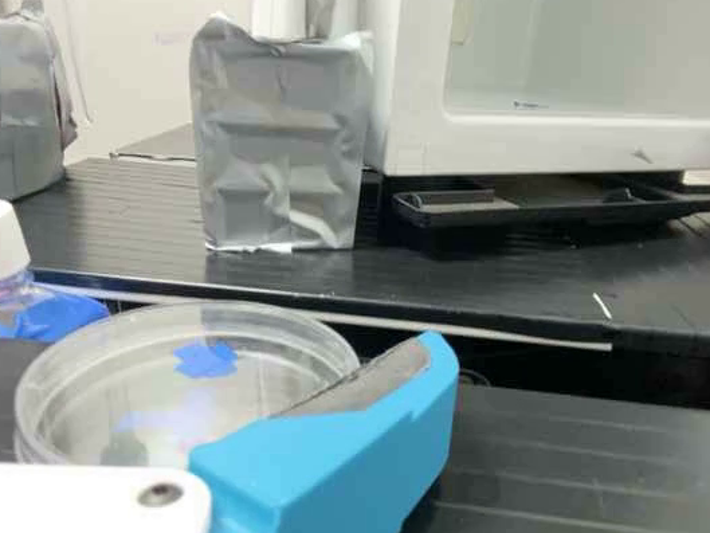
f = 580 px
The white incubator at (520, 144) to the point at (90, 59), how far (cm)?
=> ~91.3 cm
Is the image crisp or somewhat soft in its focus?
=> Somewhat soft
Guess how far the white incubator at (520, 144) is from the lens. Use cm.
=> ~37.8 cm
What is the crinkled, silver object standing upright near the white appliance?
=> A foil pouch
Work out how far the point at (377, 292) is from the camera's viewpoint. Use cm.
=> ~29.3 cm
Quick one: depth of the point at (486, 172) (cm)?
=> ~37.6 cm
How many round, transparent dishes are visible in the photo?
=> One
